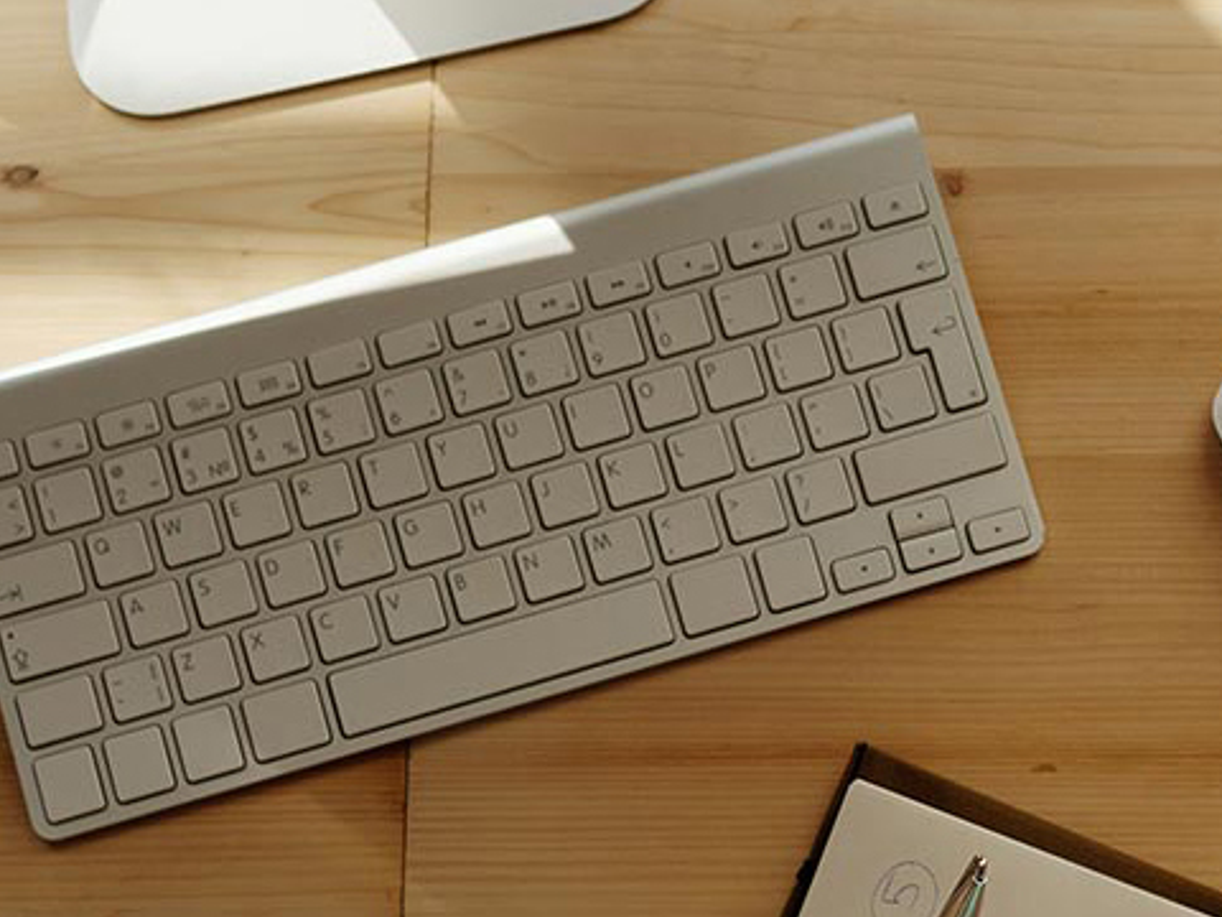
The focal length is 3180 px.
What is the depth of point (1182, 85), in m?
0.914
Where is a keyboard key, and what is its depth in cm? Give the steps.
Pixel: (500, 658)
Endpoints: (332, 711), (665, 610)
Span in the image = sqrt((665 - 332)^2 + (711 - 610)^2) = 348 px
True span: about 9.3 cm
Depth = focal length * true span / span in the image = 3180 * 9.3 / 348 = 85.0 cm
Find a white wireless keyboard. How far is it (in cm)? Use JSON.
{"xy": [477, 475], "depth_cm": 85.1}
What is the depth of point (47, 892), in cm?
83.6
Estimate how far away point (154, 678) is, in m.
0.838
